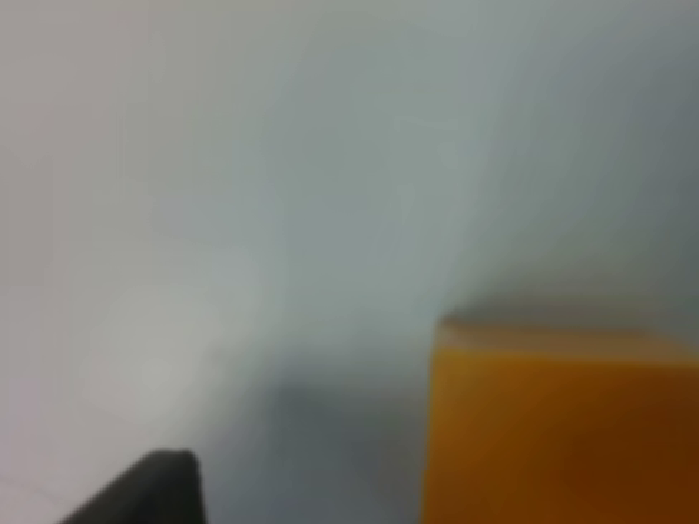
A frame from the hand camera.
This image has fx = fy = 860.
> my fingertips and the orange cube: how far apart? Roughly is fine.
0.02 m
